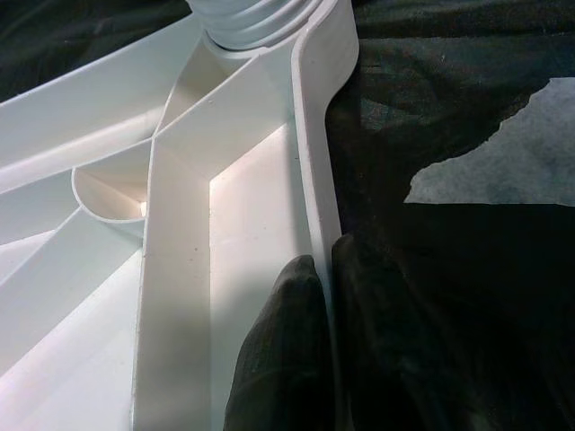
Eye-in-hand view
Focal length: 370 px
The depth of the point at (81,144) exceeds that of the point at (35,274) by 2.4 inches.
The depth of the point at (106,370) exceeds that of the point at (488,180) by 1.5 inches.
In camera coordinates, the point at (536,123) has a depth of 4.2 inches.
